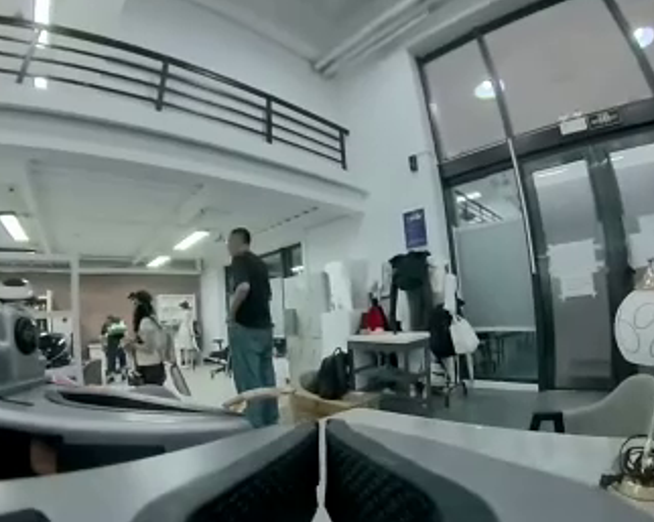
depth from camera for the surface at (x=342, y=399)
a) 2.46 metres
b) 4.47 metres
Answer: a
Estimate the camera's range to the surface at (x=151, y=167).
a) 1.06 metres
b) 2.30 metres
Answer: b
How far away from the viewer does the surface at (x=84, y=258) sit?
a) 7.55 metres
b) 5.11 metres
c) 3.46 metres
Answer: b
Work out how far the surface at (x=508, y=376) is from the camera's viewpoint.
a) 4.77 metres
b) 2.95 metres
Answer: b
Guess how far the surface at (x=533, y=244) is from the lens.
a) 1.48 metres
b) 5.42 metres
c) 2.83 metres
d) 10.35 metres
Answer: c
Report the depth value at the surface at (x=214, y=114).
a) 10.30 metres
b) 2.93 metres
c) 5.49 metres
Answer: b
